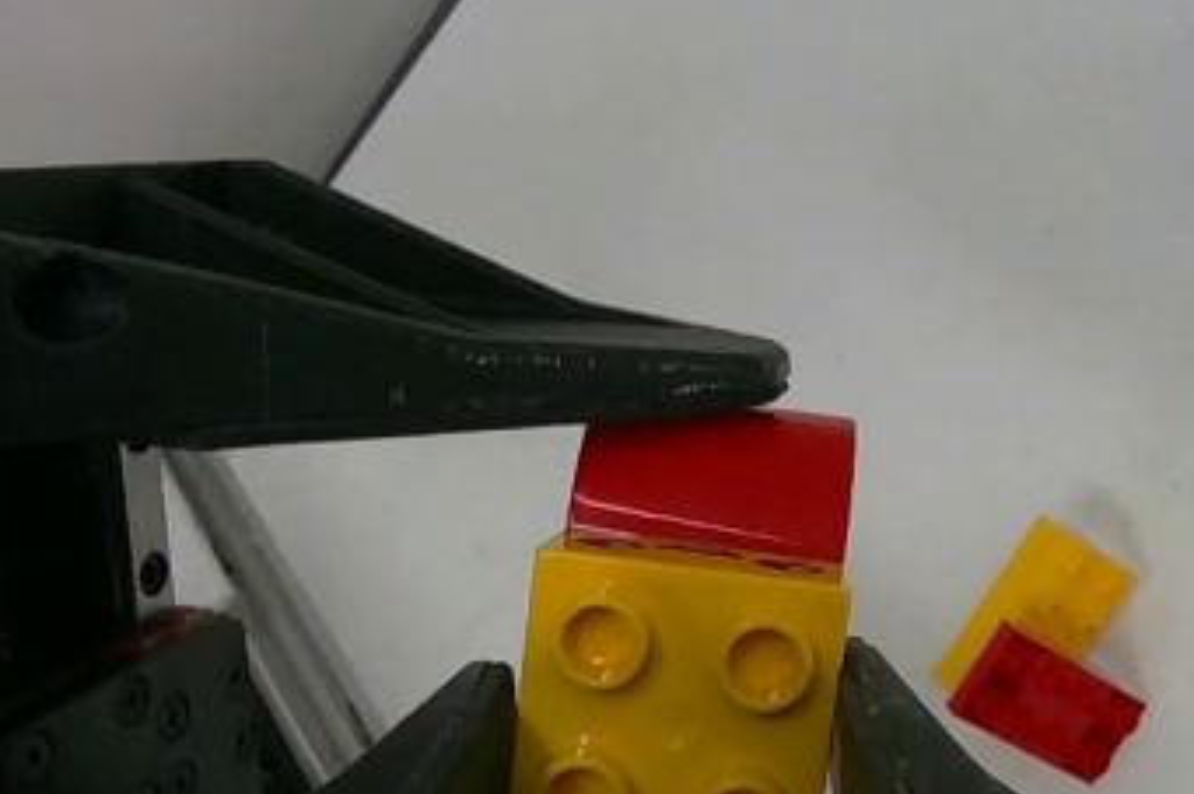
If the red lego at (1024, 694) were in the middle of the frame, which direction, left or right, would the camera turn to put the yellow lego brick at (674, 718) there instead?
A) left
B) right
A)
For a person facing the camera, which one is on their left, the yellow lego brick at (674, 718) or the red lego at (1024, 694)?
A) the red lego
B) the yellow lego brick
A)
Would a camera move just long enough to touch the red lego at (1024, 694) be too short to touch the yellow lego brick at (674, 718)?
A) yes
B) no
B)
